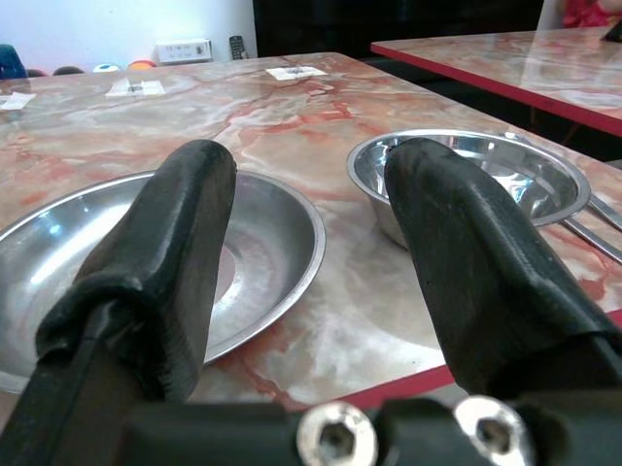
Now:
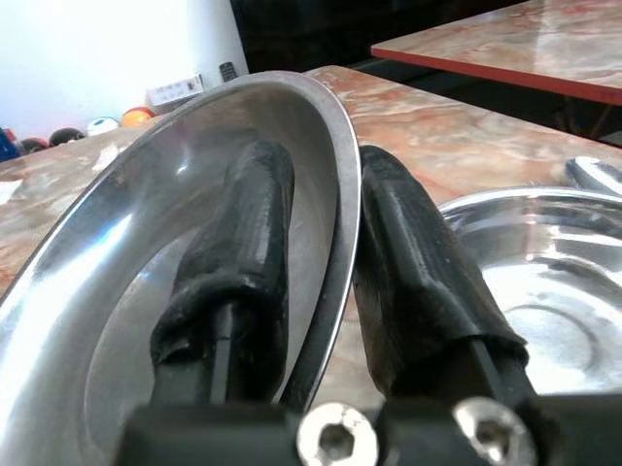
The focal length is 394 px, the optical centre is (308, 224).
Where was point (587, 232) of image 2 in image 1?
[489, 160]
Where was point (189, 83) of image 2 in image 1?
[198, 47]
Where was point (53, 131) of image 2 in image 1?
[58, 67]
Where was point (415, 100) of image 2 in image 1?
[399, 87]
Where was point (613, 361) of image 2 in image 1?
hidden
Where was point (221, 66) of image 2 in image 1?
[230, 38]
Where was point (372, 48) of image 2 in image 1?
[372, 44]
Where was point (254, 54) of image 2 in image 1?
[263, 33]
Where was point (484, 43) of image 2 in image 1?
[467, 54]
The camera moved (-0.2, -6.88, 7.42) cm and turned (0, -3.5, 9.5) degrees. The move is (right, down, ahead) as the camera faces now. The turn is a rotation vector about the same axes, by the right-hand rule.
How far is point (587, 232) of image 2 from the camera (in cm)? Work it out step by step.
Same point in image 1: (489, 160)
Lens distortion: small
Without the rotation = (489, 160) rotated by (0, 3.5, -9.5) degrees = (505, 126)
Parallax in y = 126 − 232 = -106 px
Pixels from centre = 126 − 224 = -98 px
Depth = (focal length × move down − pixels from centre × move ahead) / parallax = (394 × (-6.88) − (-98) × 7.42) / (-106) = (-2710.72 − (-727.16)) / (-106) = -1983.56 / (-106) = 18.7 cm
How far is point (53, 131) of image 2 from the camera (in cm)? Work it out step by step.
Same point in image 1: (58, 67)
Lens distortion: small
Without the rotation = (58, 67) rotated by (0, 3.5, -9.5) degrees = (69, 113)
Parallax in y = 113 − 131 = -18 px
Pixels from centre = 113 − 224 = -111 px
Depth = (focal length × move down − pixels from centre × move ahead) / parallax = (394 × (-6.88) − (-111) × 7.42) / (-18) = (-2710.72 − (-823.62)) / (-18) = -1887.1 / (-18) = 104.8 cm
